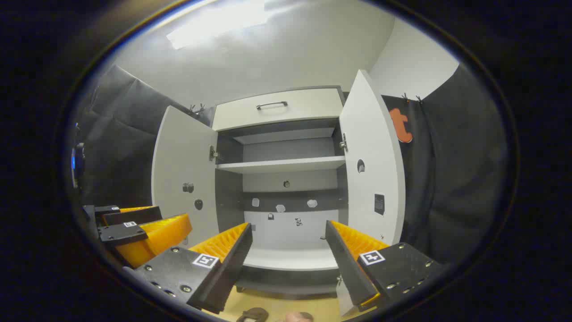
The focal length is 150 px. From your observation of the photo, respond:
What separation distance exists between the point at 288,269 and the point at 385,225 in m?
0.423

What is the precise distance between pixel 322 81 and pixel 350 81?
36.5 centimetres

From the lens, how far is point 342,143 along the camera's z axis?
40.5cm

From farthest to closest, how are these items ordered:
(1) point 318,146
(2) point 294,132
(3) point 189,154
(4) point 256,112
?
1. (1) point 318,146
2. (2) point 294,132
3. (4) point 256,112
4. (3) point 189,154

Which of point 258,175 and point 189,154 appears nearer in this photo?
point 189,154

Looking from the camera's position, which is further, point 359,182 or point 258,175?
point 258,175

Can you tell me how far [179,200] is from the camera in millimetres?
290

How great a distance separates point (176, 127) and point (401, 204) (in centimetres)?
50.6

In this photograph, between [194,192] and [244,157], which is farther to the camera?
[244,157]

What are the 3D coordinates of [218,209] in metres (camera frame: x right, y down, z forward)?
(-0.258, 0.194, 0.474)

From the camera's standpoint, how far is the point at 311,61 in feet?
3.687

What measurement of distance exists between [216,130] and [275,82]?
4.435 feet

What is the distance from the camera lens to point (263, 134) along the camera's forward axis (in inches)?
23.01

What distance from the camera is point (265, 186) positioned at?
719 mm

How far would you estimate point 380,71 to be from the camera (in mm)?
1037

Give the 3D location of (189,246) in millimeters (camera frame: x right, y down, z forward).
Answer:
(-279, 268, 273)

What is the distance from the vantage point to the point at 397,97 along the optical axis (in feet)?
2.202

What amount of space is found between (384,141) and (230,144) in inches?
23.01

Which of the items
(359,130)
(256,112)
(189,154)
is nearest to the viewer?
(359,130)

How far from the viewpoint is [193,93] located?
4.401 feet

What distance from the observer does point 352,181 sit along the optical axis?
1.185 feet

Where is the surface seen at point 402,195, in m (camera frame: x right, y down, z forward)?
(0.163, 0.049, 0.147)

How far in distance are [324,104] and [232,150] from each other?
0.449m
